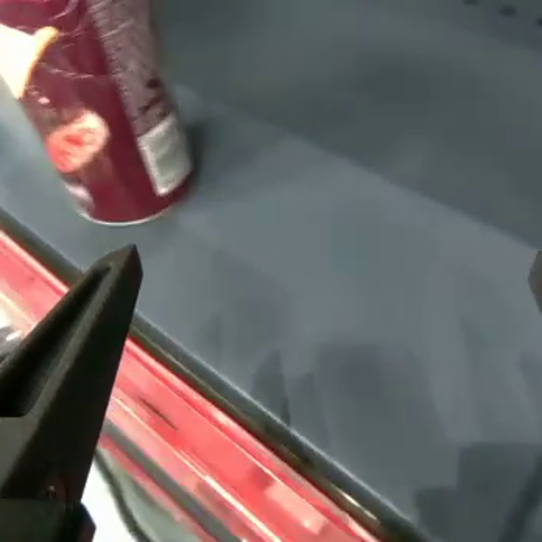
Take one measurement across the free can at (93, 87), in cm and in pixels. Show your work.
Real span ≈ 6.0 cm
Opposite edges: (31, 123), (157, 51)
Apparent span = √((157 − 31)² + (123 − 51)²) = 145 px
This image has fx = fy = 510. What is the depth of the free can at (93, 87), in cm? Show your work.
Depth = focal length × real span ÷ apparent span = 510 × 6.0 ÷ 145 = 21.1 cm
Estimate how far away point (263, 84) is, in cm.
32.5
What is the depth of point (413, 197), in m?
0.263
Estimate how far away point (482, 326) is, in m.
0.218
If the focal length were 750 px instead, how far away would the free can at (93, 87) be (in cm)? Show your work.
Depth = focal length × real span ÷ apparent span = 750 × 6.0 ÷ 145 = 31.0 cm
